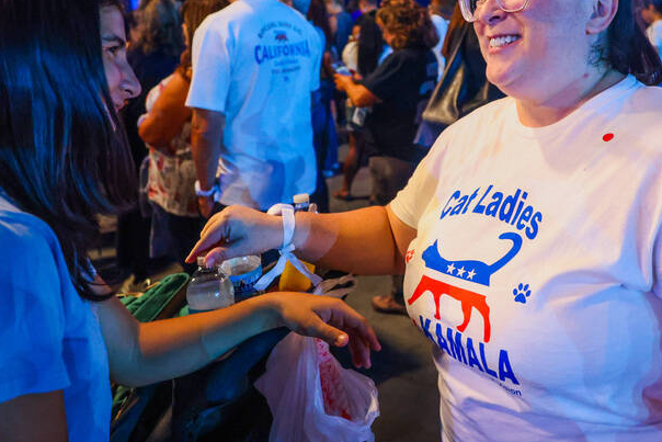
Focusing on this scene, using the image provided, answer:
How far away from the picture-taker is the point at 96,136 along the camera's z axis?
0.97m

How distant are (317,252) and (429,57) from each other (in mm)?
2768

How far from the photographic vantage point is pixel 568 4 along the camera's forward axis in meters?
1.21

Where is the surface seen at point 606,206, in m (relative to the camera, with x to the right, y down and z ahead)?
(0.40, -0.02, 1.10)

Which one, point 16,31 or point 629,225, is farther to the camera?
point 629,225

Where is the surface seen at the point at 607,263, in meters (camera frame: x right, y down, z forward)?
(0.40, 0.06, 1.07)

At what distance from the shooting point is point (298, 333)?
141 cm

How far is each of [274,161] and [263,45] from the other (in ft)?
1.61

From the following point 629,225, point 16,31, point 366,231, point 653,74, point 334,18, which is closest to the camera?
point 16,31

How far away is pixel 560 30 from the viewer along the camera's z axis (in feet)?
4.00

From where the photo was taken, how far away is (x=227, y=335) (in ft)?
4.43

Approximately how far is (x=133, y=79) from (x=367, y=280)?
3824 millimetres

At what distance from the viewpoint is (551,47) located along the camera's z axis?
1228 millimetres

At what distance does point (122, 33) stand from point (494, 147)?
68 cm

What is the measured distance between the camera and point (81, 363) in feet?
3.02

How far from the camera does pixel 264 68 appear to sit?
301 cm

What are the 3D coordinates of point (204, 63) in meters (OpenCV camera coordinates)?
(-0.51, -0.64, 2.95)

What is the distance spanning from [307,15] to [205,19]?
3601 millimetres

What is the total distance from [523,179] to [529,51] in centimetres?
22

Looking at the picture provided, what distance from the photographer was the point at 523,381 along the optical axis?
1.16 m

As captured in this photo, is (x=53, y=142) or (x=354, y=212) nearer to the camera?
(x=53, y=142)

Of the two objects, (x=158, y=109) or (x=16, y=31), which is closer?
(x=16, y=31)

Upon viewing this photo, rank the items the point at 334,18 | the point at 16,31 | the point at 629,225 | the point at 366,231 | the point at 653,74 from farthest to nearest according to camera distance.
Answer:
1. the point at 334,18
2. the point at 366,231
3. the point at 653,74
4. the point at 629,225
5. the point at 16,31
